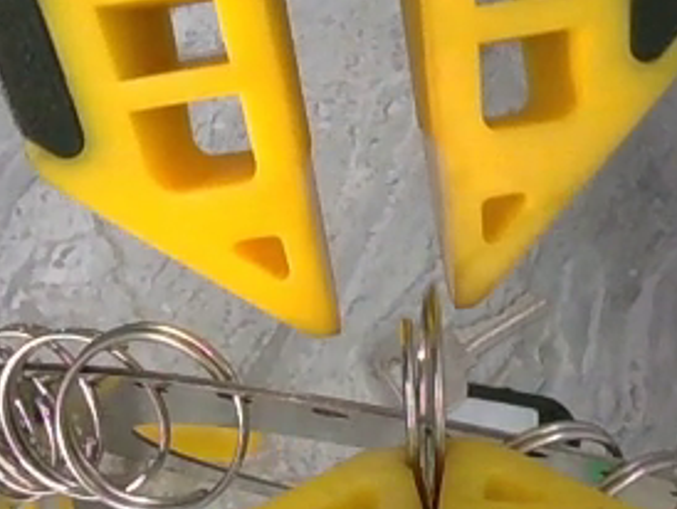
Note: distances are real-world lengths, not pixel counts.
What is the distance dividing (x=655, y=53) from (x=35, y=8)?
60 millimetres

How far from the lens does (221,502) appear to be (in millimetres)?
256

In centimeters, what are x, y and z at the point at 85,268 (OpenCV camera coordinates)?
(-6.6, 0.3, 26.4)

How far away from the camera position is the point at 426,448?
3.61 inches

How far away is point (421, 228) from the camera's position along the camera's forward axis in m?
0.277

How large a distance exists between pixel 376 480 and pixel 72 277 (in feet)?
0.625

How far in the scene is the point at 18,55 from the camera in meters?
0.090

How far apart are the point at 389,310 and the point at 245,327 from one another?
0.128ft

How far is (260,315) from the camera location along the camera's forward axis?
0.265 metres

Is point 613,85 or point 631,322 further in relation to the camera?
point 631,322

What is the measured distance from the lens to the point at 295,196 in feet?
0.324

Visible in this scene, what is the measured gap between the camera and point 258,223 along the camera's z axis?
100 millimetres

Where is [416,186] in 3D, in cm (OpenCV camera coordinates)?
(2.3, -2.0, 28.0)

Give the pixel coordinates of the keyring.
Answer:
[426, 391]

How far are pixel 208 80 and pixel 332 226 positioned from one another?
0.599 ft

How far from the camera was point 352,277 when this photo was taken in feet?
0.888
